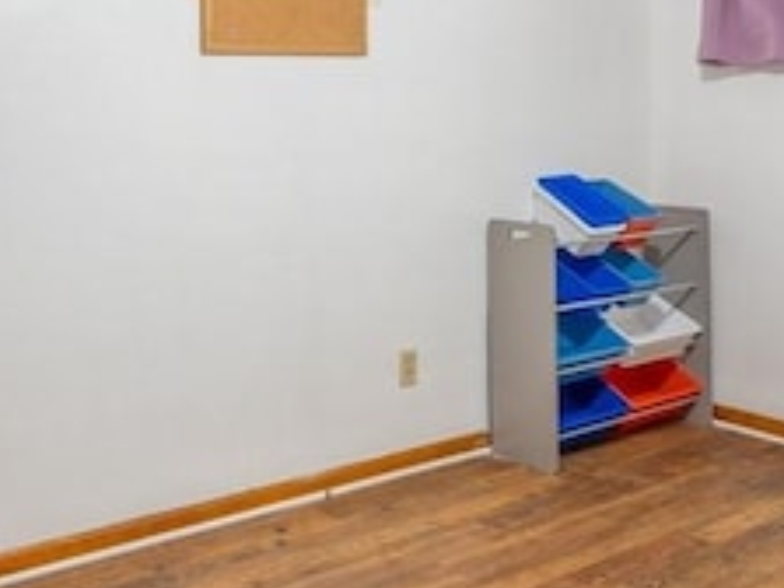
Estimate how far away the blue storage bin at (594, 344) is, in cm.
372.9
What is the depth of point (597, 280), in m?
3.73
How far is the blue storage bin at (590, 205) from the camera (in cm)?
382.2
